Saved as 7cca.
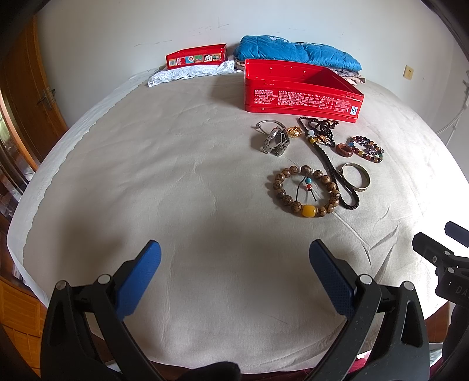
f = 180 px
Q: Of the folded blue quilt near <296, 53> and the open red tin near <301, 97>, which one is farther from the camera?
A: the folded blue quilt
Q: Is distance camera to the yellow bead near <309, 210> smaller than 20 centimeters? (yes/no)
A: yes
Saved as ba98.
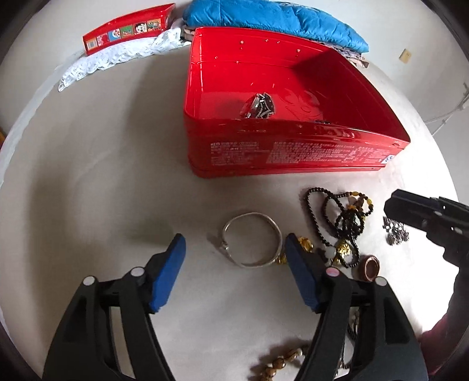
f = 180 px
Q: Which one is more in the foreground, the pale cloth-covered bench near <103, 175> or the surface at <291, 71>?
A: the pale cloth-covered bench near <103, 175>
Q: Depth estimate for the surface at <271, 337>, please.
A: 10.5 centimeters
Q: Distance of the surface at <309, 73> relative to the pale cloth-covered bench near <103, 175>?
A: 35.8 centimeters
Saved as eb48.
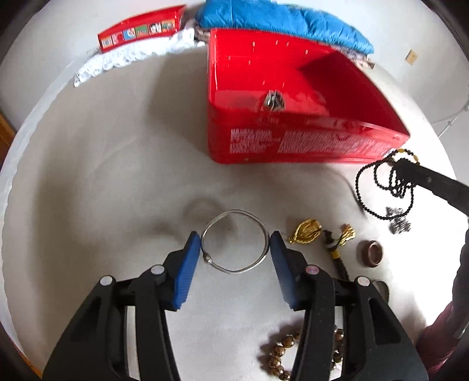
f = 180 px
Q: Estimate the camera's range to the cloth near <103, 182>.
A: 15.3 centimeters
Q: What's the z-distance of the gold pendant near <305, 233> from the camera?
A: 14.4 centimeters
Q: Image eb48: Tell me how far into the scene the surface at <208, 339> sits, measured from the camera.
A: 10.7 centimeters
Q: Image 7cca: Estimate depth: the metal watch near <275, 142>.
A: 24.0 centimeters
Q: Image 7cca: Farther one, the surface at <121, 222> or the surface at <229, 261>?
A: the surface at <121, 222>
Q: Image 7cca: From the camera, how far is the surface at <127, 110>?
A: 38.3 centimeters
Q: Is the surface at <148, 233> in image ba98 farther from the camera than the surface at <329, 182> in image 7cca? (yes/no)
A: no
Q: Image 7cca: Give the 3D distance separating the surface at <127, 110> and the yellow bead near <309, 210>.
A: 48.4 centimeters
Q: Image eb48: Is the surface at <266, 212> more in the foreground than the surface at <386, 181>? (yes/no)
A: yes
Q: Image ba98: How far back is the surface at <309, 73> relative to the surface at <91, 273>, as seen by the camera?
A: 15.7 centimeters
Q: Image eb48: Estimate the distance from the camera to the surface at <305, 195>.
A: 16.4 centimeters
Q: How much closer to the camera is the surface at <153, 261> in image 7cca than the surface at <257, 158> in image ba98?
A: 4.1 centimeters
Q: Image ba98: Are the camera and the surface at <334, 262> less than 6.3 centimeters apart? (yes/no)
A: no
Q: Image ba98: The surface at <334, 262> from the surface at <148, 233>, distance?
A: 15.9 centimeters
